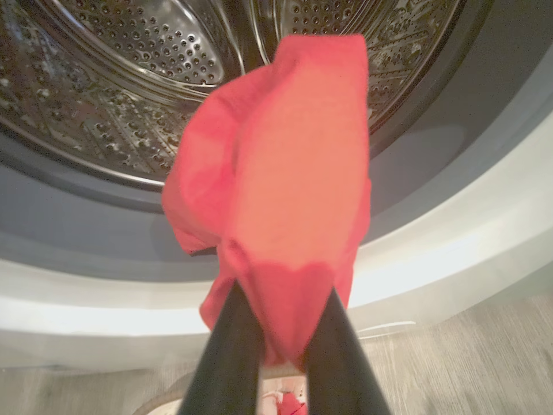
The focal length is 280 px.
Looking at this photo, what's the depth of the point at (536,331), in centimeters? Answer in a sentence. The estimated depth of the point at (536,331) from the camera is 53.8 cm.
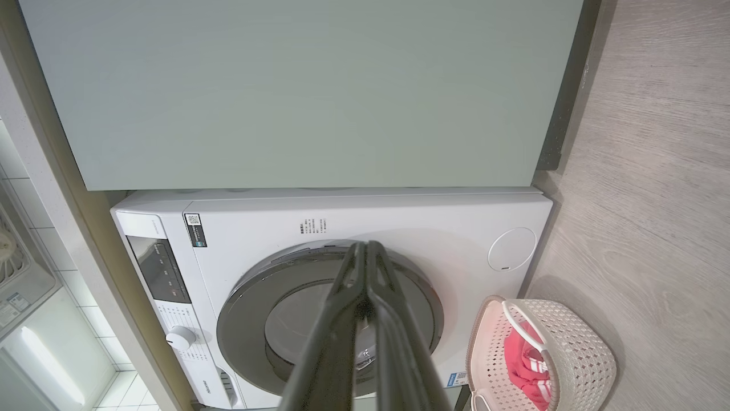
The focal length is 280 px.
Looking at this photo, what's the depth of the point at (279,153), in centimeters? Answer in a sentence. The estimated depth of the point at (279,153) from the camera is 46.9 cm.
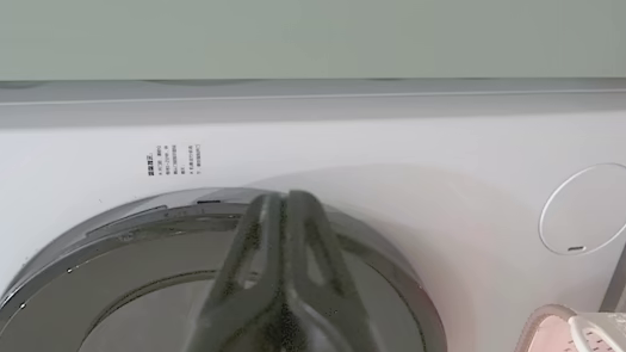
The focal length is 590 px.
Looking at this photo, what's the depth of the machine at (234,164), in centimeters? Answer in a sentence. The estimated depth of the machine at (234,164) from the camera is 53.1 cm.
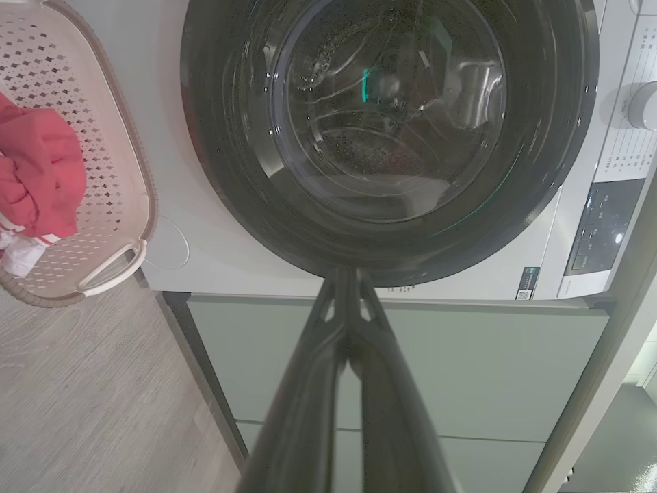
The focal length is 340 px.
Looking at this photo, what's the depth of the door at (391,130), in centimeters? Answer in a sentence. The estimated depth of the door at (391,130) from the camera is 48.0 cm.
